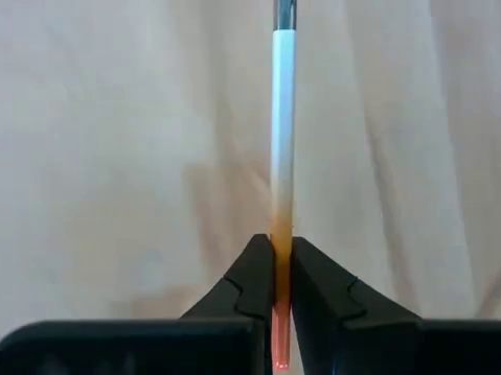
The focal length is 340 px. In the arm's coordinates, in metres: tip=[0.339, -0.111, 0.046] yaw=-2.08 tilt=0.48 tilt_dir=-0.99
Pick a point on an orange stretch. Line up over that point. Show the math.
Orange stretch: pixel (280, 232)
Spot straight below the gripper: (252, 241)
Offset right in the picture ~ -0.006 m, ignoring height (the point only appears right of the landing spot because of the viewpoint)
Offset up in the picture ~ 0.007 m
Picture right, in the arm's axes = (cos(yaw), sin(yaw)) = (cos(-2.08), sin(-2.08)) = (-0.487, -0.873)
Picture up, in the arm's axes = (-sin(yaw), cos(yaw)) = (0.873, -0.487)
Move = offset right * picture right + offset up * picture up = -0.006 * (-0.487, -0.873) + 0.007 * (0.873, -0.487) = (0.009, 0.002) m
New position = tip + move = (0.339, -0.111) + (0.009, 0.002) = (0.348, -0.109) m
Length of the move = sqrt(0.009**2 + 0.002**2) = 0.009 m
Lined up before the move (within 0.02 m)? 0.009 < 0.02, so yes
